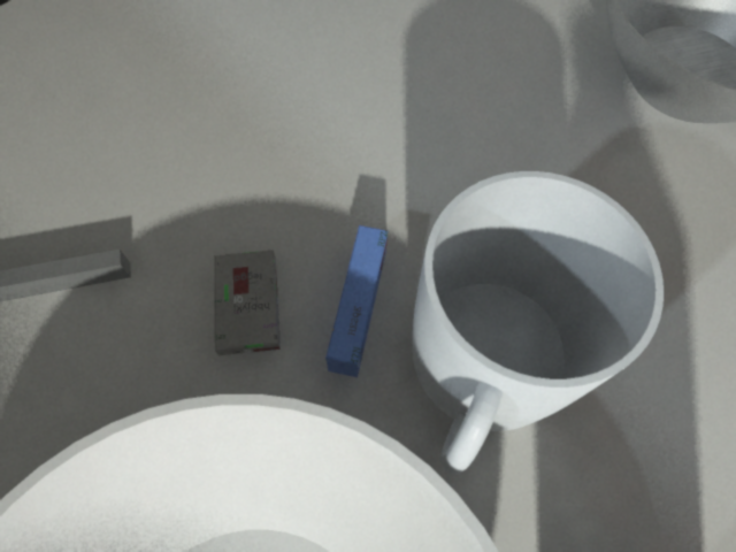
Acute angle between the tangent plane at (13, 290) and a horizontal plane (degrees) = 88
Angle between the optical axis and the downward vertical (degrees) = 24
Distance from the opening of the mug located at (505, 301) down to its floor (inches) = 4
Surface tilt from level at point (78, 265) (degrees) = 0
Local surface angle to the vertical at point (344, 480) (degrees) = 34
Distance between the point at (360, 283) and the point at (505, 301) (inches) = 3
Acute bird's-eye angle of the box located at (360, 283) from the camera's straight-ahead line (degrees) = 11
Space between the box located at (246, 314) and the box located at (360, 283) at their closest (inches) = 1
